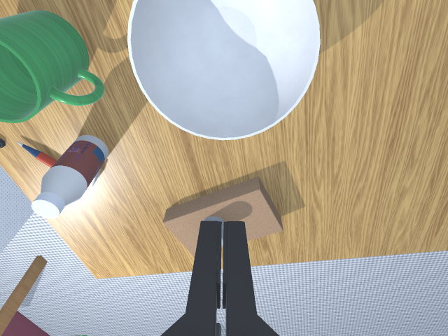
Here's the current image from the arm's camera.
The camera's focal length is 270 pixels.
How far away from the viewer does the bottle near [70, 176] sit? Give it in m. around 0.325 m
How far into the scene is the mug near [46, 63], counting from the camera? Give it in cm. around 25.2 cm
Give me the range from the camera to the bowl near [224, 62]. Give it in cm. around 31.9 cm
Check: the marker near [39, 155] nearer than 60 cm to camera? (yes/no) yes
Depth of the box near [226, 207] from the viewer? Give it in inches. around 16.7 in
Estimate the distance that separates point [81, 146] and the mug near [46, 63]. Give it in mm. around 136 mm
